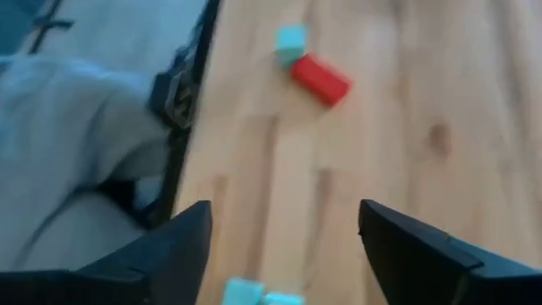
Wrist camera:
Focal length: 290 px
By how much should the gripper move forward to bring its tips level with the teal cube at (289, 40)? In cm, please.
23.5cm along the approach axis.
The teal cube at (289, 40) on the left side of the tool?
No
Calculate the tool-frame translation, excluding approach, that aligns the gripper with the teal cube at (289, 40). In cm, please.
You'd move 1.9cm to the right and 6.7cm up.
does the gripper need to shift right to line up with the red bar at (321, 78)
Yes
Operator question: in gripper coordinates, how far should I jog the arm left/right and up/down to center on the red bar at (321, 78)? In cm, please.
Move the gripper 5.1cm to the right and 3.0cm up.
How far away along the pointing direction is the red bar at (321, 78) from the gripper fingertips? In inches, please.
It's 8.6in.
